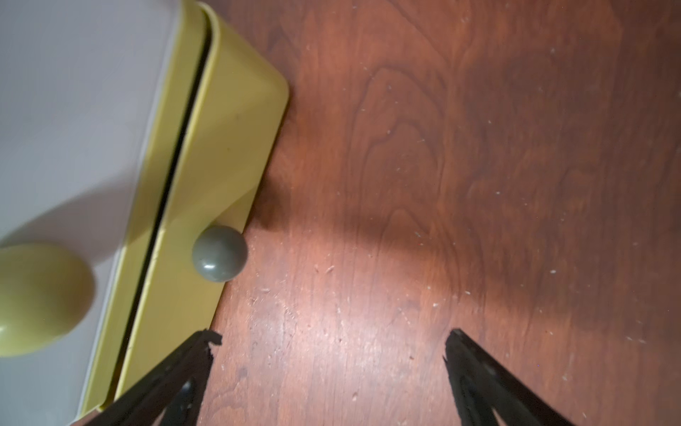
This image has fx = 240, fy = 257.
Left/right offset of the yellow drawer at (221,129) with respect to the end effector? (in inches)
Approximately 2.0in to the left.
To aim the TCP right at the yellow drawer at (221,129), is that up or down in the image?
Nudge it up.
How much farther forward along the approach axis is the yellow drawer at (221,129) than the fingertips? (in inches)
2.0in.
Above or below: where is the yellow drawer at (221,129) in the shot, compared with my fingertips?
In the shot, the yellow drawer at (221,129) is above the fingertips.
